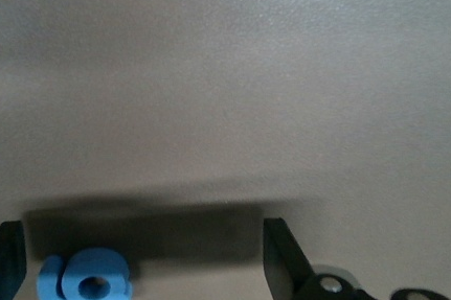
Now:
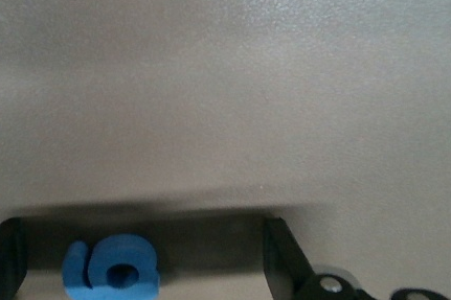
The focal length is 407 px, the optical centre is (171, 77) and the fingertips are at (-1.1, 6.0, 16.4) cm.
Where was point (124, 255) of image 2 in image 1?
[96, 269]
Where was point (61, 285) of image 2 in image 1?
[37, 297]
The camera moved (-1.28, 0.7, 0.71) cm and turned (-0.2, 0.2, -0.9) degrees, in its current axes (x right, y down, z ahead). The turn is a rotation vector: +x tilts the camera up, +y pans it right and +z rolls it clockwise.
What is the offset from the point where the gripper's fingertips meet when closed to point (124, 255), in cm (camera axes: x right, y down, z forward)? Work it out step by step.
Match in image 1: (96, 269)
Lens distortion: small
Without the rotation = (96, 269) rotated by (0.2, -0.2, 0.9) degrees = (92, 266)
Parallax in x = 92 − 124 = -32 px
Pixels from centre = 92 − 171 = -79 px
Depth = (focal length × move right − pixels from centre × move ahead) ÷ parallax = (407 × (-1.28) − (-79) × 0.71) ÷ (-32) = (-520.96 − (-56.09)) ÷ (-32) = -464.87 ÷ (-32) = 14.5 cm
Right of the camera = (x − centre x) × depth ÷ focal length = (124 − 171) × 14.5 ÷ 407 = -1.7 cm
Down from the camera = (y − centre y) × depth ÷ focal length = (255 − 77) × 14.5 ÷ 407 = 6.3 cm
Offset = (right, down, depth) − fingertips = (-1.7, 6.3, 14.5) − (-1.1, 6.0, 16.4) = (-0.6, 0.3, -1.9) cm
If I closed now, would that point be between the fingertips? yes
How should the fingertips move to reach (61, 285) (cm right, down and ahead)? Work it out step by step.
Match in image 1: (37, 297)
Lens distortion: small
Without the rotation = (37, 297) rotated by (0.2, -0.2, 0.9) degrees = (32, 293)
Parallax in x = 32 − 61 = -29 px
Pixels from centre = 32 − 171 = -139 px
Depth = (focal length × move right − pixels from centre × move ahead) ÷ parallax = (407 × (-1.28) − (-139) × 0.71) ÷ (-29) = (-520.96 − (-98.69)) ÷ (-29) = -422.27 ÷ (-29) = 14.6 cm
Right of the camera = (x − centre x) × depth ÷ focal length = (61 − 171) × 14.6 ÷ 407 = -3.9 cm
Down from the camera = (y − centre y) × depth ÷ focal length = (285 − 77) × 14.6 ÷ 407 = 7.5 cm
Offset = (right, down, depth) − fingertips = (-3.9, 7.5, 14.6) − (-1.1, 6.0, 16.4) = (-2.8, 1.5, -1.8) cm
If I closed now, would that point be between the fingertips? maybe
